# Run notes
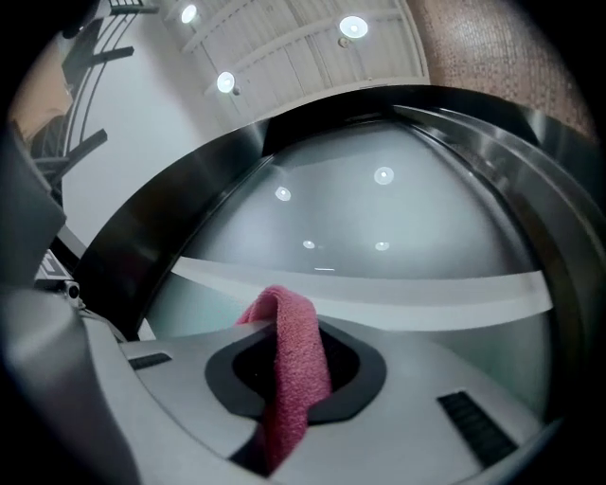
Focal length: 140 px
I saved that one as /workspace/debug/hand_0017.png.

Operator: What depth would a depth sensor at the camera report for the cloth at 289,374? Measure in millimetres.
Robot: about 56mm
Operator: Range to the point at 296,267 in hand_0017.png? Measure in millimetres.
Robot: about 183mm
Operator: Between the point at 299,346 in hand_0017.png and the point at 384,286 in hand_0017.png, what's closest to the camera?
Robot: the point at 299,346 in hand_0017.png
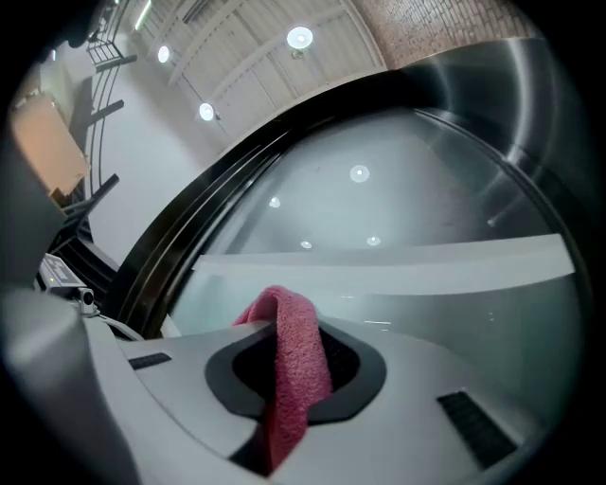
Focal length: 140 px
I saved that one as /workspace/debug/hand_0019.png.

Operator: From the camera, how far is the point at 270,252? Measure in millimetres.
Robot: about 229mm
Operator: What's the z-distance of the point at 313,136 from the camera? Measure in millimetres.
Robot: about 667mm
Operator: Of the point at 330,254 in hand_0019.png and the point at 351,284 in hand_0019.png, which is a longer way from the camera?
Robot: the point at 330,254 in hand_0019.png
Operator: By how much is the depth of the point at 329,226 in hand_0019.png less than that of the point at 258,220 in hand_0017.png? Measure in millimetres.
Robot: 99mm
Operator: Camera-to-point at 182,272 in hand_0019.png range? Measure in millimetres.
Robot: about 330mm
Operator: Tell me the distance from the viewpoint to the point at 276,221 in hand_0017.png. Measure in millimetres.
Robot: about 272mm
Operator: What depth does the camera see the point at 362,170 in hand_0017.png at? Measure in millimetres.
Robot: about 296mm
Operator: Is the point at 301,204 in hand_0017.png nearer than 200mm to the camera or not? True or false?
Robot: false
